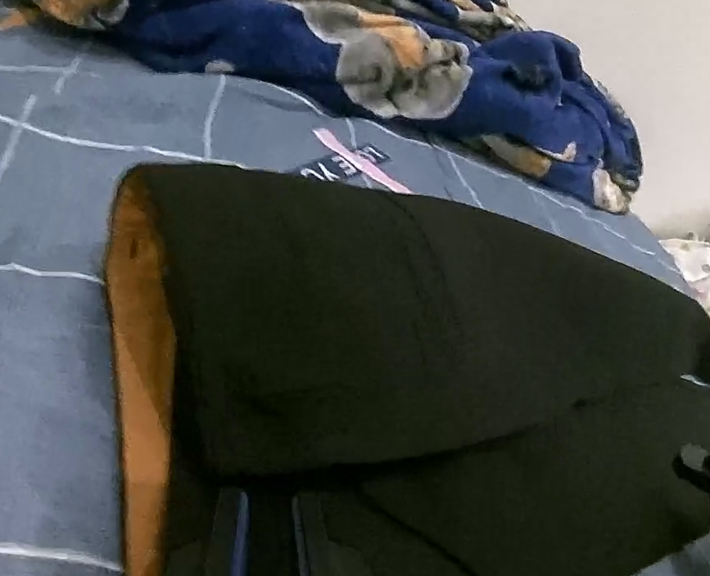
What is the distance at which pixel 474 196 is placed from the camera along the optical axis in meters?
0.473

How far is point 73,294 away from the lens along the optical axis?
0.197m

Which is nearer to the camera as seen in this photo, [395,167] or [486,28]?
[395,167]

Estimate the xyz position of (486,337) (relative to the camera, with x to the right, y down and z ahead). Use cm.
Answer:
(6.6, 2.3, 24.5)

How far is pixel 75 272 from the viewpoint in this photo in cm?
20.7

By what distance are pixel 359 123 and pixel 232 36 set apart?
0.144 meters

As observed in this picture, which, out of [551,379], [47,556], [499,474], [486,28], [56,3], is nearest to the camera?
[47,556]

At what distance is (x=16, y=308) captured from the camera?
17.9cm

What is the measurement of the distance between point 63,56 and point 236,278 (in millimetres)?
319

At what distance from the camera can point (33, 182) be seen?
0.233m

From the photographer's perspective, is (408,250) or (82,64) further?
(82,64)

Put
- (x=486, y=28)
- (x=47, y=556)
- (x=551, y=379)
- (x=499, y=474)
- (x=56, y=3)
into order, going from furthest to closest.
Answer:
(x=486, y=28)
(x=56, y=3)
(x=551, y=379)
(x=499, y=474)
(x=47, y=556)

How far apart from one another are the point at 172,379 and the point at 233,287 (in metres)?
0.042

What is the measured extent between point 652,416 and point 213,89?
1.416 feet

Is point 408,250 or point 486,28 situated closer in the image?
point 408,250

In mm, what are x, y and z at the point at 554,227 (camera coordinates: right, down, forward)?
(226, -73, 537)

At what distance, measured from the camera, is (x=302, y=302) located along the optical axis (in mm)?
200

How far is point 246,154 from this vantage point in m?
0.340

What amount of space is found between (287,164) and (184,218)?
0.176 meters

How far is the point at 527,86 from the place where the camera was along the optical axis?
20.23 inches

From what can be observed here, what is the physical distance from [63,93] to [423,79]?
1.066 feet

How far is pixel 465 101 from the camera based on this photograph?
486 mm

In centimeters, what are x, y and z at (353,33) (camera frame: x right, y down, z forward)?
(0.8, -23.6, 42.4)
